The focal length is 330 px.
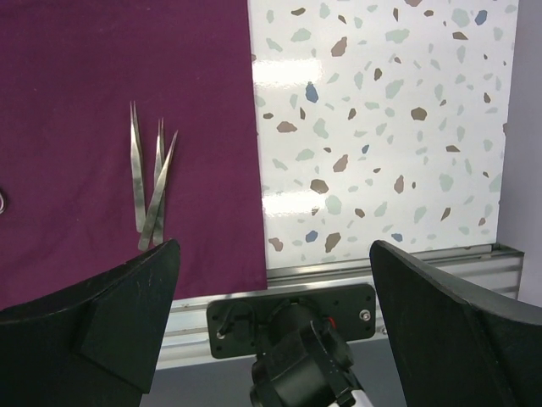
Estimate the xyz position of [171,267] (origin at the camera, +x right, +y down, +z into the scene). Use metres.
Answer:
(-0.044, 0.024, 0.137)

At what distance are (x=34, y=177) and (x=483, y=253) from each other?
0.516m

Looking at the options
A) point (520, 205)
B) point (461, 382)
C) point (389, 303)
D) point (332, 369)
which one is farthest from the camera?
point (520, 205)

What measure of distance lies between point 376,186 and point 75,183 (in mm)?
316

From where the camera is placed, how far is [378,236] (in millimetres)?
391

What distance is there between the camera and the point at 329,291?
393mm

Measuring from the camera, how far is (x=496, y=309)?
2.83 inches

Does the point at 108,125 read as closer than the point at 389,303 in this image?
No

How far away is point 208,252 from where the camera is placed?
1.195 feet

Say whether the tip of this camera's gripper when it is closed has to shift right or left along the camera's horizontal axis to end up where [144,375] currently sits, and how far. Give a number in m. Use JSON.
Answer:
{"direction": "left", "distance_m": 0.043}

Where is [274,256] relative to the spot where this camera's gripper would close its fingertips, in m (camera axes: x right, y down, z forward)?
(-0.002, 0.036, 0.230)

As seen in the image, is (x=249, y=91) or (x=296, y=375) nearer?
(x=296, y=375)

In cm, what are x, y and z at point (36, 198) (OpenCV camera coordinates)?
(-24.0, -1.0, 32.8)

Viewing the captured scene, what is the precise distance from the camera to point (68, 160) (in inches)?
12.75

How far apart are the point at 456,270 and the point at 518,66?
0.243 metres

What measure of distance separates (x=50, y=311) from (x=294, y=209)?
0.307 m

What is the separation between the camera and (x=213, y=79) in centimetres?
32.6

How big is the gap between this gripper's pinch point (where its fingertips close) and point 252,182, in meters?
0.212

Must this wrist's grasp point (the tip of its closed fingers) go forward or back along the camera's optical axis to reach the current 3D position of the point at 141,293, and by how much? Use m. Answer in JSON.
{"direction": "back", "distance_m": 0.042}

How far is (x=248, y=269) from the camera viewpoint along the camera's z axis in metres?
0.374

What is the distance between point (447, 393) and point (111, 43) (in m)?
0.359

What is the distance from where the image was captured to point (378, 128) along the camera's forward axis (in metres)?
0.361

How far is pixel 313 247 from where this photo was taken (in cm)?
38.3

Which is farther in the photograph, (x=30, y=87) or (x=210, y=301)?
(x=210, y=301)

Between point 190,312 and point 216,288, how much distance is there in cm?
4.2

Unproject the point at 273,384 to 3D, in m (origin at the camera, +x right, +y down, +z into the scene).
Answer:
(-0.004, 0.140, 0.263)

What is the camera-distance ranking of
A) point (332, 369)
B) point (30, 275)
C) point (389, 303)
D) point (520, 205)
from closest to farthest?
point (389, 303), point (332, 369), point (30, 275), point (520, 205)
